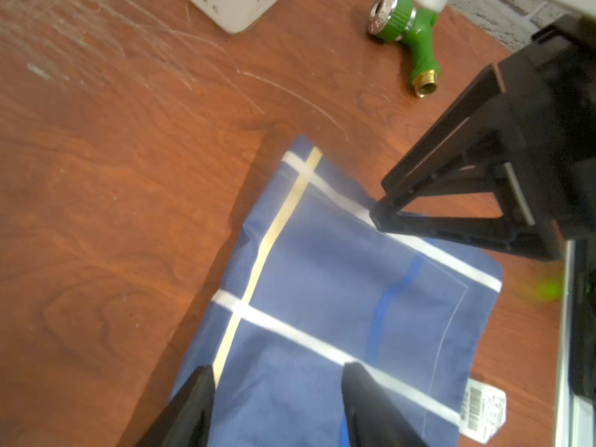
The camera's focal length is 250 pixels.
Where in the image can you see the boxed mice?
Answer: The camera can't see the boxed mice from here.
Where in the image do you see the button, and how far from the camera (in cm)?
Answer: I can't tell, because I don't see any button.
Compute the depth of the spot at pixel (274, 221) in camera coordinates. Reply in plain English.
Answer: Looking through the camera, the spot at pixel (274, 221) is about 19.8 cm away.
